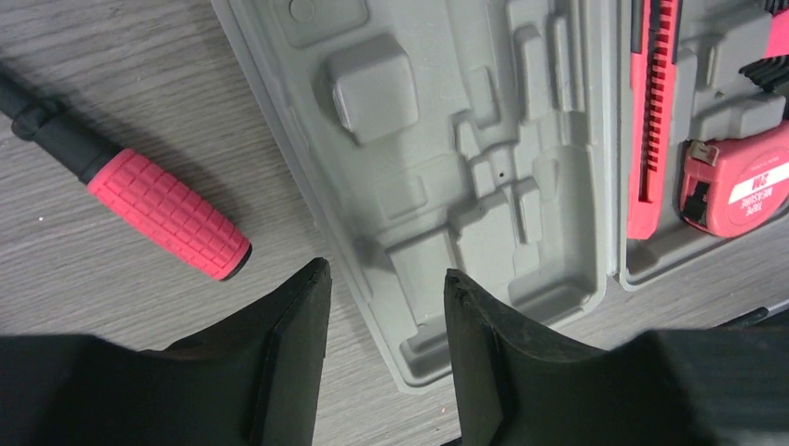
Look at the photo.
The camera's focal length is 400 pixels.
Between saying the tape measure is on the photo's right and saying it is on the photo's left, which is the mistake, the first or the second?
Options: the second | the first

the second

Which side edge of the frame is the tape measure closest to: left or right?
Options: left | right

right

